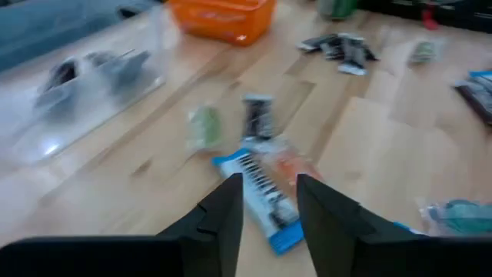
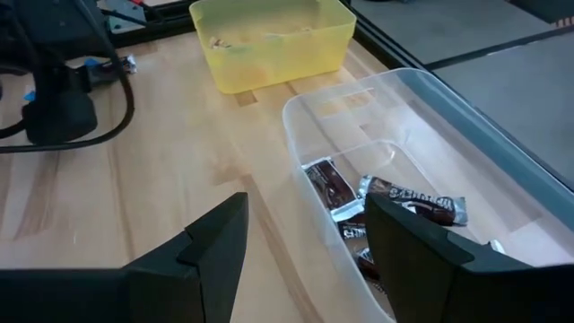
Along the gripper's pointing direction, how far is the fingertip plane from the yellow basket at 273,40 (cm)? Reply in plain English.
About 25.3 centimetres.
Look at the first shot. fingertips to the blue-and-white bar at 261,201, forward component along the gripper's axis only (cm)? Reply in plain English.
The blue-and-white bar at 261,201: 5.9 centimetres.
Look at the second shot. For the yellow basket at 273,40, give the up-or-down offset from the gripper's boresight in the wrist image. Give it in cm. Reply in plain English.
Estimate: 6.5 centimetres up.
